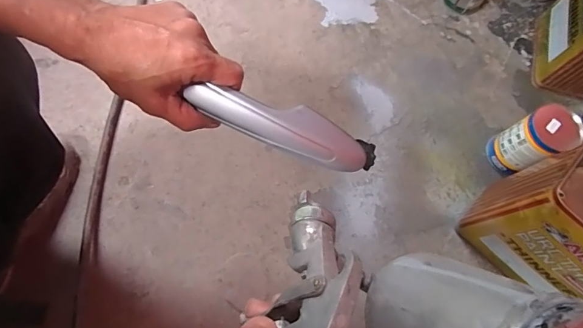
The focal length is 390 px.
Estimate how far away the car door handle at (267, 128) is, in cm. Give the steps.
Opposite edges: (186, 87), (375, 160)
Real span ≈ 17.0 cm
Span in pixels = √((375 - 186)² + (160 - 87)²) = 203 px
Depth = focal length × real span / span in pixels = 390 × 17.0 / 203 = 32.7 cm
